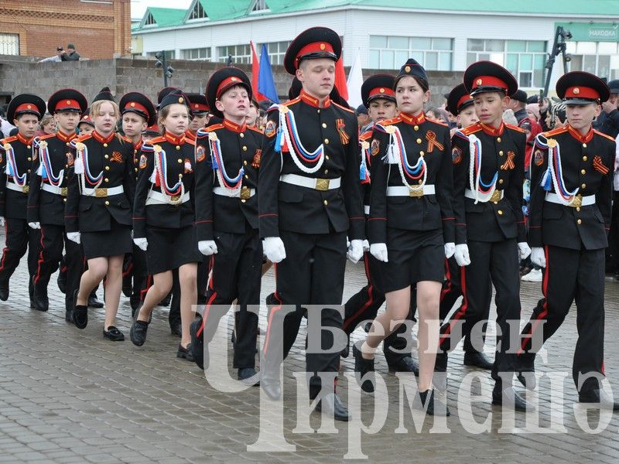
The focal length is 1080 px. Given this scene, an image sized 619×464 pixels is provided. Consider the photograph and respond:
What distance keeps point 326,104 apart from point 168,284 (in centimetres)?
256

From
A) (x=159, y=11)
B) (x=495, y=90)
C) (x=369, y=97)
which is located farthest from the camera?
(x=159, y=11)

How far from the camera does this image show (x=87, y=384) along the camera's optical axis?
7451 millimetres

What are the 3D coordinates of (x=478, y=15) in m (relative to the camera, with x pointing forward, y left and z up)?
(54.64, -8.60, 11.00)

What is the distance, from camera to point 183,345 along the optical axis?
8.47m

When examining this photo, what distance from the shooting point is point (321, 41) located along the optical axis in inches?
270

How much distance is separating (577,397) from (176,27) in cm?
5792

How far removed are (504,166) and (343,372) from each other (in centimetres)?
199

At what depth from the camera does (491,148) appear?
7.23m

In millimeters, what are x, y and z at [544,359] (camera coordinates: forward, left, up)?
(8546, -1870, -1014)

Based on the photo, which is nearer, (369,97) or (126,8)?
(369,97)

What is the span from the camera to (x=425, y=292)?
6827 millimetres

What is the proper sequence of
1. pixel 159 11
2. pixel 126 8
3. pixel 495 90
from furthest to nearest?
pixel 159 11
pixel 126 8
pixel 495 90

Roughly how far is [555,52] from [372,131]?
15.8 metres

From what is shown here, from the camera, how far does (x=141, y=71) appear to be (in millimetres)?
24992

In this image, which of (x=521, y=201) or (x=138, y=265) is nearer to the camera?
(x=521, y=201)

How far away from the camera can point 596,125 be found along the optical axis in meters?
14.1

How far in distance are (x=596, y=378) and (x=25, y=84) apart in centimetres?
2534

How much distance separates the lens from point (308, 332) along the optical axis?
271 inches

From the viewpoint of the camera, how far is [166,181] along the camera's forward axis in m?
8.74

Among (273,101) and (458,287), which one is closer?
(458,287)

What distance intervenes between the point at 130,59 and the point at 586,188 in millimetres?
19207

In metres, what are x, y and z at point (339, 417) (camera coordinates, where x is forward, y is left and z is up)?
(6.60, -0.18, -1.14)
